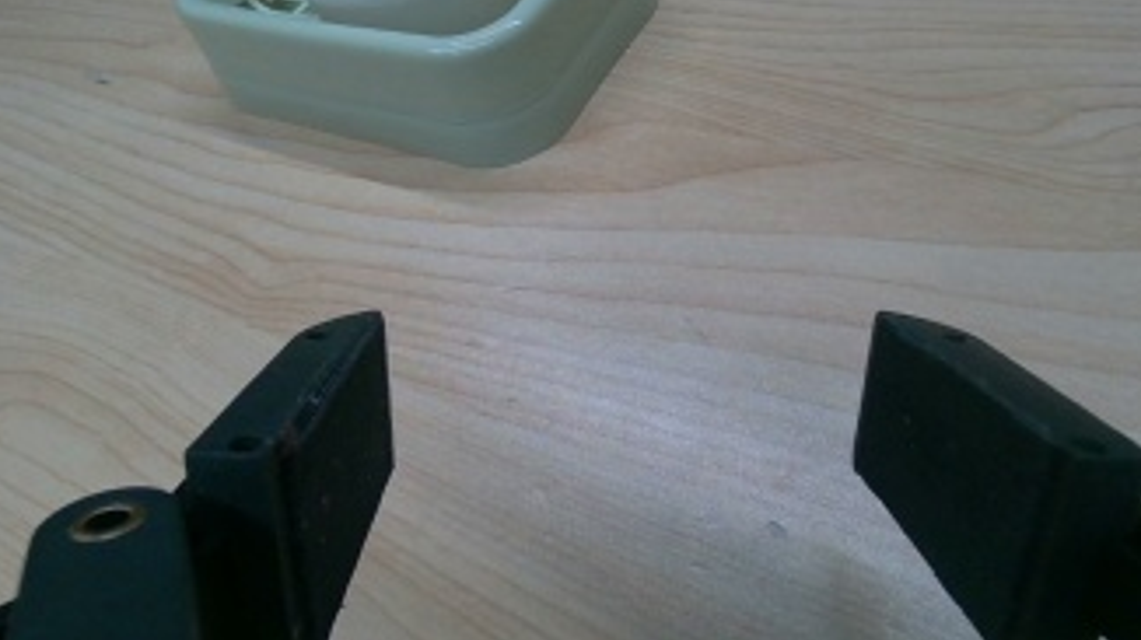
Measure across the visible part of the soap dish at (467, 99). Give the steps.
Physical span ≈ 11.9 cm
Edges: (201, 41), (628, 41)
Span in the image = 628 - 201 = 427 px
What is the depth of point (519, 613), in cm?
12.7
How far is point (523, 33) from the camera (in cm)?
16.9
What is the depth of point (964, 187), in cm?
15.6
